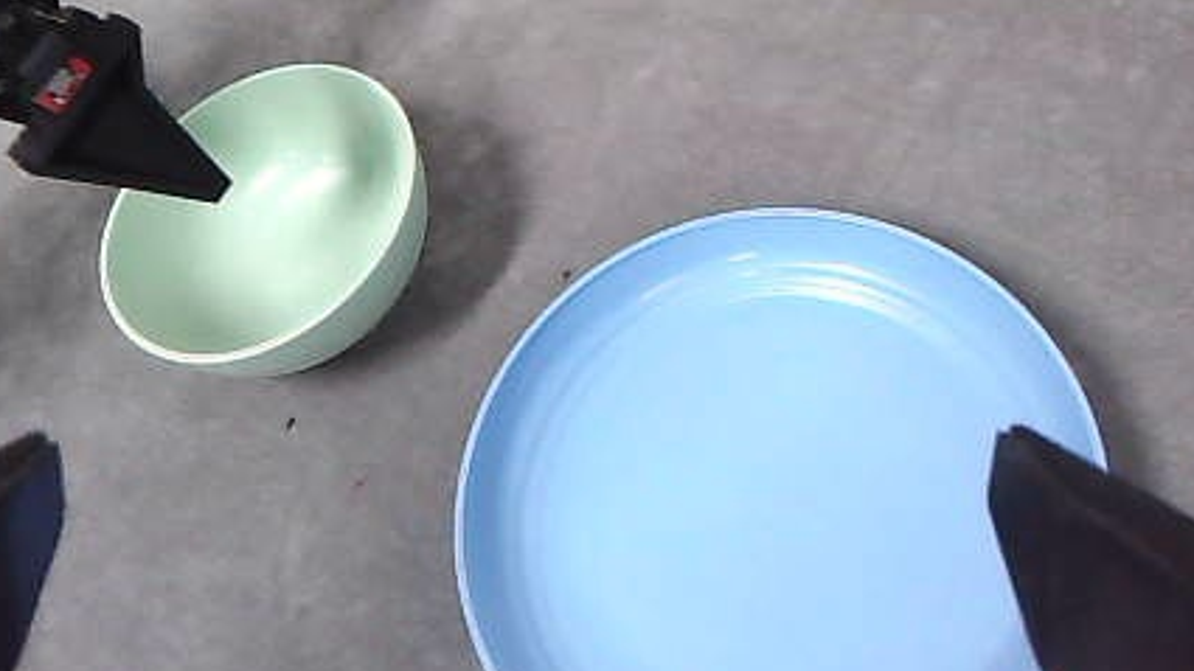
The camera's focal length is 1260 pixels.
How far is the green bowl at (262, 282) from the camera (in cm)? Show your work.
Real size ≈ 13.3 cm
Edge pixels: (166, 358), (386, 91)
Apparent size = √((386 - 166)² + (358 - 91)²) = 346 px
Depth = focal length · real size / apparent size = 1260 · 13.3 / 346 = 48.4 cm
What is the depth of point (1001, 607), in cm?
36.6
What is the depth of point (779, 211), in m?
0.438
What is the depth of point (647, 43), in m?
0.537
